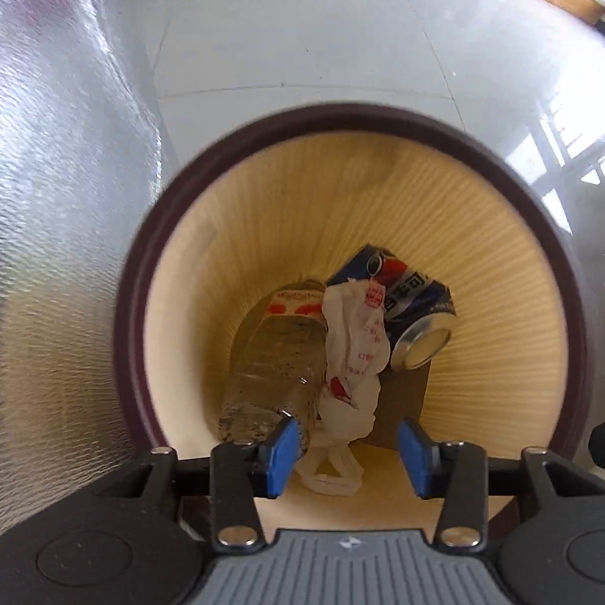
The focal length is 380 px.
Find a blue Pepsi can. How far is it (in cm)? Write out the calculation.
Position in the image: (418, 306)
Edge pixels: (360, 250), (438, 352)
Apparent span = sqrt((438 - 360)^2 + (352 - 250)^2) = 128 px
True span ≈ 10.4 cm
Depth = focal length * true span / apparent span = 380 * 10.4 / 128 = 30.9 cm
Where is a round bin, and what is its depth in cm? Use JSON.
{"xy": [281, 201], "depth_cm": 21.9}
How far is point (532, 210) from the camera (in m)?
0.20
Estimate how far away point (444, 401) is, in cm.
29.9
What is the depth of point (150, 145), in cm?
28.3
